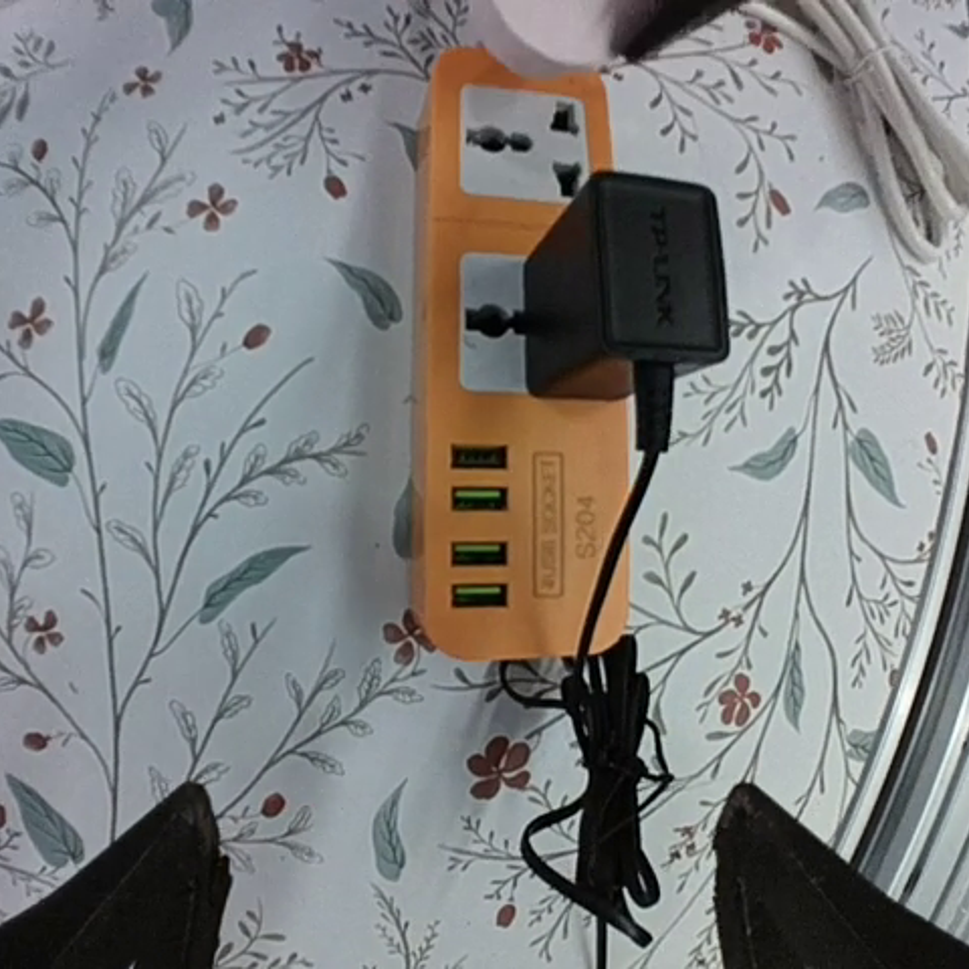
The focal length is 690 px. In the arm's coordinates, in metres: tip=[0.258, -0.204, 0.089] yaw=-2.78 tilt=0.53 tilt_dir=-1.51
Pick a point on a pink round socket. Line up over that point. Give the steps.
Pink round socket: pixel (542, 39)
Going straight down, the gripper lands at: (414, 690)
Error right in the image ≈ 0.016 m
Error up in the image ≈ 0.137 m
Image right, in the arm's axes = (cos(yaw), sin(yaw)) = (cos(-2.78), sin(-2.78)) = (-0.935, -0.354)
Image up, in the arm's axes = (-sin(yaw), cos(yaw)) = (0.354, -0.935)
Move = error right × image right + error up × image up = 0.016 × (-0.935, -0.354) + 0.137 × (0.354, -0.935) = (0.034, -0.134) m
New position = tip + move = (0.258, -0.204) + (0.034, -0.134) = (0.292, -0.338) m
Distance to move = √(0.034² + (-0.134)²) = 0.138 m
Lined up before moving (within 0.02 m)? 0.138 ≥ 0.02, so no
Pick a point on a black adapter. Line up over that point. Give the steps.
Black adapter: pixel (626, 291)
Going straight down, the gripper lands at: (414, 690)
Error right in the image ≈ 0.029 m
Error up in the image ≈ 0.085 m
Image right, in the arm's axes = (cos(yaw), sin(yaw)) = (cos(-2.78), sin(-2.78)) = (-0.935, -0.354)
Image up, in the arm's axes = (-sin(yaw), cos(yaw)) = (0.354, -0.935)
Move = error right × image right + error up × image up = 0.029 × (-0.935, -0.354) + 0.085 × (0.354, -0.935) = (0.003, -0.090) m
New position = tip + move = (0.258, -0.204) + (0.003, -0.090) = (0.261, -0.294) m
Distance to move = √(0.003² + (-0.090)²) = 0.090 m
Lined up before moving (within 0.02 m)? 0.090 ≥ 0.02, so no
